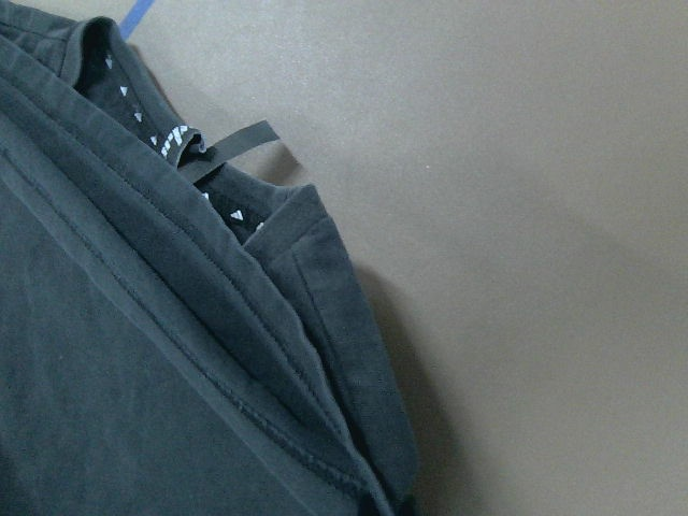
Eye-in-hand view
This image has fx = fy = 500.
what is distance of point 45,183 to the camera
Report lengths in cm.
Estimated at 25.0 cm.
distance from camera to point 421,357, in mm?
Close to 227 mm.
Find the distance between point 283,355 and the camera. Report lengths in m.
Roughly 0.204 m.
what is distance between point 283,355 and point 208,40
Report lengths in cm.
My estimate is 18.2 cm.
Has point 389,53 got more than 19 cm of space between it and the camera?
Yes
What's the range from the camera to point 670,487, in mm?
I'd say 198 mm.
